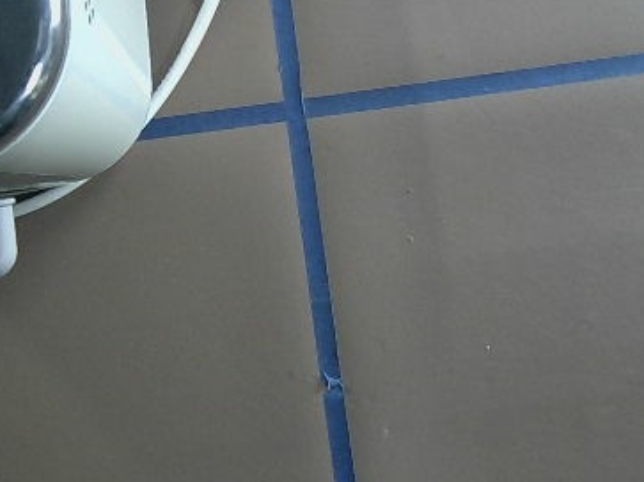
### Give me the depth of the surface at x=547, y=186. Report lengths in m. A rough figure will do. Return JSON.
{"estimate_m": 0.40}

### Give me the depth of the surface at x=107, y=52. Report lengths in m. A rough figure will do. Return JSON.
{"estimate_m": 0.28}

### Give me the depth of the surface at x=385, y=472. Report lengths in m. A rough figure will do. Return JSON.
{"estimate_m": 0.41}

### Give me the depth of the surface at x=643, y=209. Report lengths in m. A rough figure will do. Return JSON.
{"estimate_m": 0.41}

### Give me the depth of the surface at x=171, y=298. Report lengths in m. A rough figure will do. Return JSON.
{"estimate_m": 0.40}

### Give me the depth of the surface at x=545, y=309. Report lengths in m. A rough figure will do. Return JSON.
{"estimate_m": 0.41}

